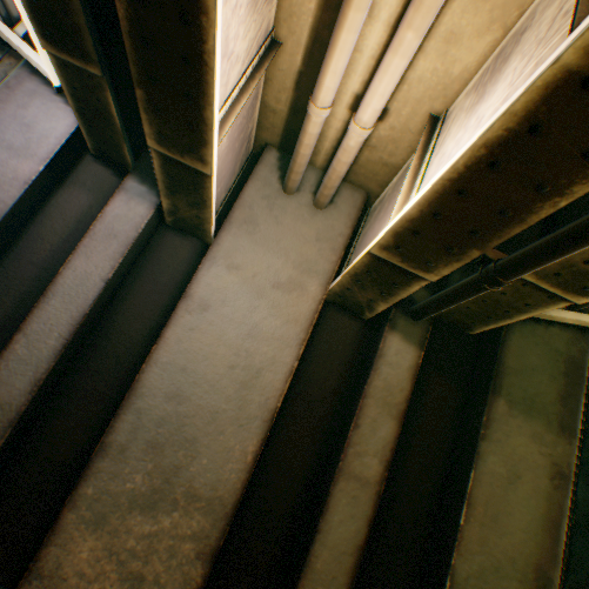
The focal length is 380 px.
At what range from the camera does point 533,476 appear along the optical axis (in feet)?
15.0

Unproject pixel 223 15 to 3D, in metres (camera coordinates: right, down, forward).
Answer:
(-0.48, -1.88, 2.50)

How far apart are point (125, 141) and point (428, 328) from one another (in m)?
4.37

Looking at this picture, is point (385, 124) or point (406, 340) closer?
point (385, 124)

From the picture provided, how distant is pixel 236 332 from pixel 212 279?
2.32ft

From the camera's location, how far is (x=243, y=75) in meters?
3.43

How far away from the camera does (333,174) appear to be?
4342mm

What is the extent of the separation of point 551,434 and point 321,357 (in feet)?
9.34

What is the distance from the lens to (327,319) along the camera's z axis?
4.98 m

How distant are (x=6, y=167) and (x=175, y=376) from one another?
3283 mm

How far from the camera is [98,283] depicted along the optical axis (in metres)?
4.09

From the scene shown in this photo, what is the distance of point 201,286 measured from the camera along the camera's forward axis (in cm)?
437

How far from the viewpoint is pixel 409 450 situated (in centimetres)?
470

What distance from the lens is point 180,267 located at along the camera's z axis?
474 cm

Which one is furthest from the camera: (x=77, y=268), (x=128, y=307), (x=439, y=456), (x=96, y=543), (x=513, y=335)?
(x=513, y=335)

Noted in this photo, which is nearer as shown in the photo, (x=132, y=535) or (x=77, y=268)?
(x=132, y=535)

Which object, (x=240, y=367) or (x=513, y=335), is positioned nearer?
(x=240, y=367)

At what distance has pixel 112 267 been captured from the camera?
418 centimetres

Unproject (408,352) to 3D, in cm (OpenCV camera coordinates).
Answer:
(135, 69, 468)

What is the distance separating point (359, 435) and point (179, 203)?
3.31m

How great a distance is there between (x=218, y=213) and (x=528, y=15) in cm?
358

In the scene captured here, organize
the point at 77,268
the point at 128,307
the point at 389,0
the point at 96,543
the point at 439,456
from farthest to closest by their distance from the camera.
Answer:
the point at 439,456
the point at 128,307
the point at 77,268
the point at 96,543
the point at 389,0

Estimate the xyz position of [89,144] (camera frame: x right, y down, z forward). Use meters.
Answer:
(-2.71, -1.99, 4.74)
